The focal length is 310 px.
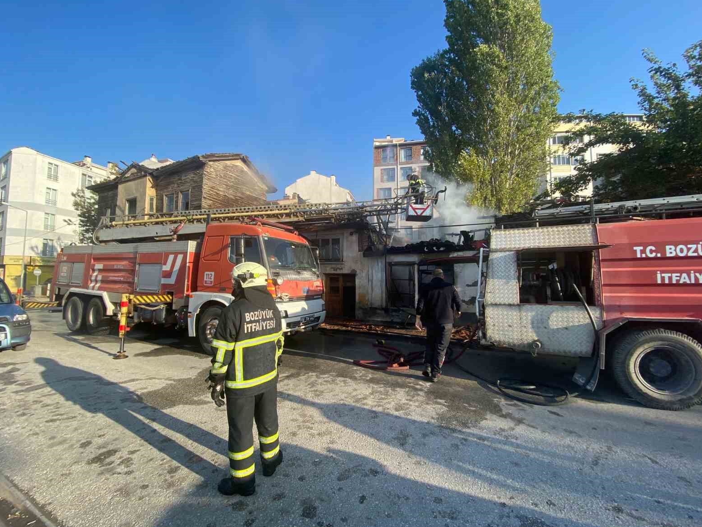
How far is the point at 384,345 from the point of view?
7749 millimetres

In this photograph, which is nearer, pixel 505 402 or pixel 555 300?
pixel 505 402

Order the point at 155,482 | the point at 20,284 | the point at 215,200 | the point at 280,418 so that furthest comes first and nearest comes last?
the point at 20,284
the point at 215,200
the point at 280,418
the point at 155,482

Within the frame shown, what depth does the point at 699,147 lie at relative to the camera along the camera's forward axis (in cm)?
775

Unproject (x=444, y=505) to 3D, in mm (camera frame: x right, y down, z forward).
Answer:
(686, 1791, 2326)

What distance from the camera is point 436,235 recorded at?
18237mm

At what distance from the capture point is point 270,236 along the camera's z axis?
259 inches

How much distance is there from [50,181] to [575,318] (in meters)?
49.9

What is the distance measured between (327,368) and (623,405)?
4497 mm

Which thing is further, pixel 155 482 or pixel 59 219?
pixel 59 219

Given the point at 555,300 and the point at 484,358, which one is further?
the point at 484,358

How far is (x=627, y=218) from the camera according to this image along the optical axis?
5.05 m

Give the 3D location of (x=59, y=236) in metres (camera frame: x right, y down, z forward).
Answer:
(-33.32, -3.10, 35.03)

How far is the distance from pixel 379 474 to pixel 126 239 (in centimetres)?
1014

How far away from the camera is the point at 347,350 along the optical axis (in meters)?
7.59

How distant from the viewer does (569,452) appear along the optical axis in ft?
10.3

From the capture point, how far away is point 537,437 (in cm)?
343

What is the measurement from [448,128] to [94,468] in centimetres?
1787

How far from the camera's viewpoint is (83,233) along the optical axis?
2407cm

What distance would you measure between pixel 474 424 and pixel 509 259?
108 inches

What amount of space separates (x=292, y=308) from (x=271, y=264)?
3.24 ft

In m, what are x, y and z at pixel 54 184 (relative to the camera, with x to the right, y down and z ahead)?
(-34.56, -9.15, 35.56)

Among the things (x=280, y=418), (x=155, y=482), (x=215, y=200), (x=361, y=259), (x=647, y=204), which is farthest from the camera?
(x=215, y=200)
